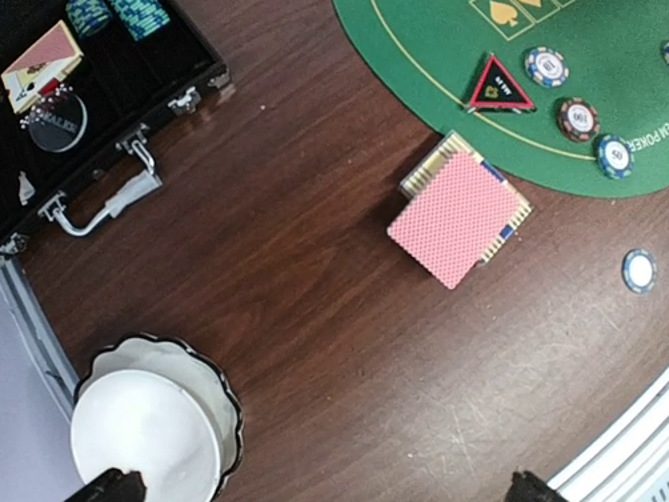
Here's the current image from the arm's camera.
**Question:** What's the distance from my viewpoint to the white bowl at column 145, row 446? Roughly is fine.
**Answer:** Approx. 27 cm

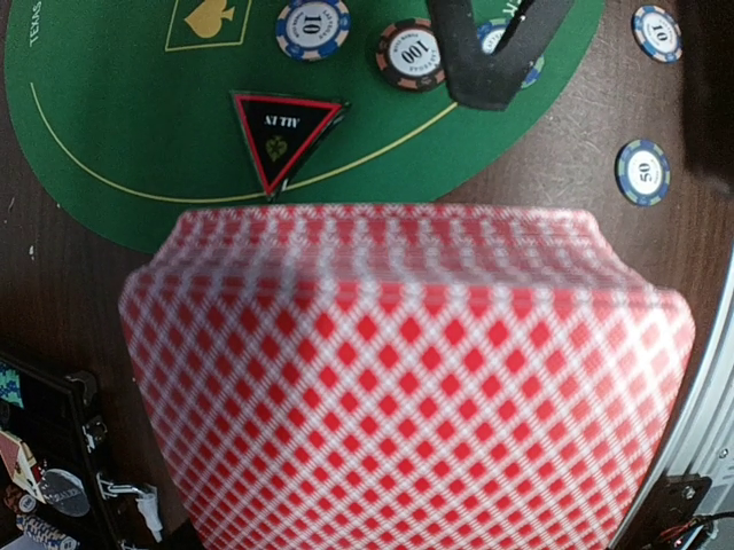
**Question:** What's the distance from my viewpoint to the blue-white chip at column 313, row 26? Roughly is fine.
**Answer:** Approx. 17 cm

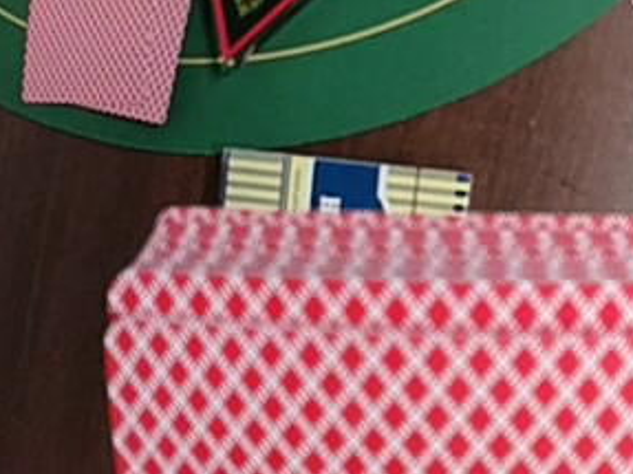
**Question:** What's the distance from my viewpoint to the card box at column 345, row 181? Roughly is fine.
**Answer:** Approx. 26 cm

